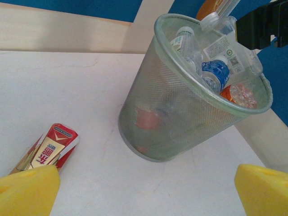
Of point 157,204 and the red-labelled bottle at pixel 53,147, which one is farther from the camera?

I think point 157,204.

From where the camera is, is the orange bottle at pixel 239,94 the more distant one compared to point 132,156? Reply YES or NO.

NO

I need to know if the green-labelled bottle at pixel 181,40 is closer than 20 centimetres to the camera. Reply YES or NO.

NO

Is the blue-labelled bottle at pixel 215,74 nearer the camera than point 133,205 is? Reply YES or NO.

YES

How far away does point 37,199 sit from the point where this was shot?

Close to 8 centimetres.

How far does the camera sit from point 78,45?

About 58 centimetres.

